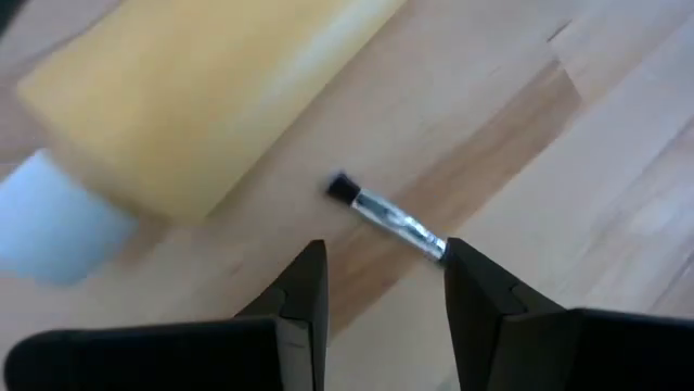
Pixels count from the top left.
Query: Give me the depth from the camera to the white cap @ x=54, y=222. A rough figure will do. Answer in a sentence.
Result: The range from the camera to the white cap @ x=54, y=222 is 7 cm.
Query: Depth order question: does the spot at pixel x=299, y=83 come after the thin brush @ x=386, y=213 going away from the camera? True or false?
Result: false
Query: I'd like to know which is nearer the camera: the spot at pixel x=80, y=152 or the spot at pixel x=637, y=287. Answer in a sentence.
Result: Comparing the spot at pixel x=80, y=152 with the spot at pixel x=637, y=287, the nearer to the camera is the spot at pixel x=80, y=152.
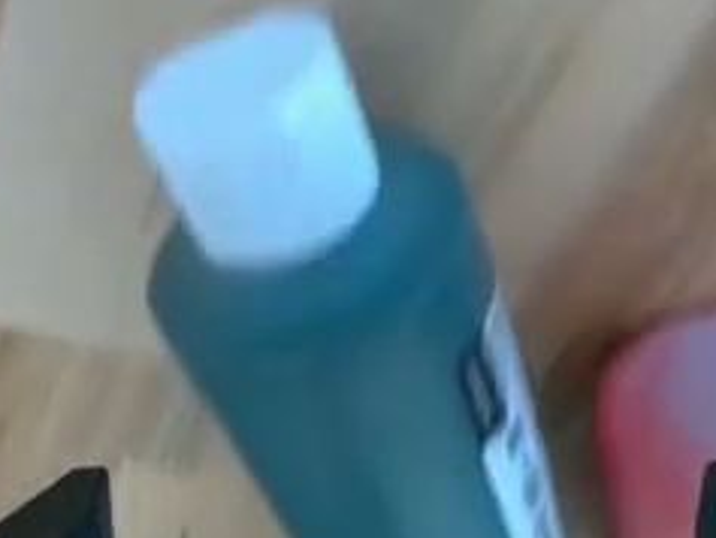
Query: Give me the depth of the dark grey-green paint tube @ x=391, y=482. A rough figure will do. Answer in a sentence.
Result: The range from the camera to the dark grey-green paint tube @ x=391, y=482 is 15 cm.
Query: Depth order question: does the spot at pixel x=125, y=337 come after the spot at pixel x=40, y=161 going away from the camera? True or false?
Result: true
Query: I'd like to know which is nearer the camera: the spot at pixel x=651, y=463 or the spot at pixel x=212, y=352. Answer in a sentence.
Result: Comparing the spot at pixel x=651, y=463 with the spot at pixel x=212, y=352, the nearer to the camera is the spot at pixel x=212, y=352.
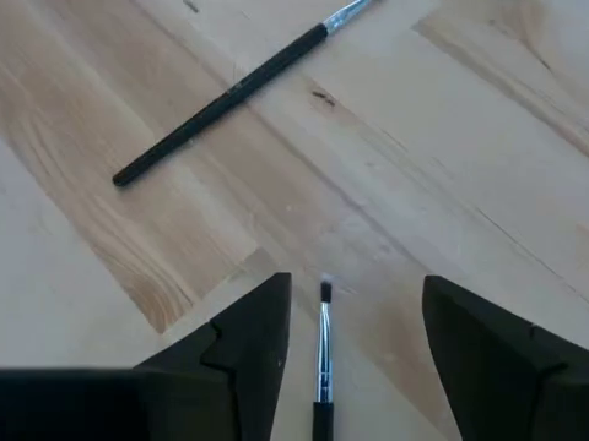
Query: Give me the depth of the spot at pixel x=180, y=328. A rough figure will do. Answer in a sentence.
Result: The range from the camera to the spot at pixel x=180, y=328 is 13 cm.
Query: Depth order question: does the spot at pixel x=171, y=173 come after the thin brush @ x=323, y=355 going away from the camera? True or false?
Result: true
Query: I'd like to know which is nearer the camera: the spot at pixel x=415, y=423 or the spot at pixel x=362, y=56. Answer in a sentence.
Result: Comparing the spot at pixel x=415, y=423 with the spot at pixel x=362, y=56, the nearer to the camera is the spot at pixel x=415, y=423.
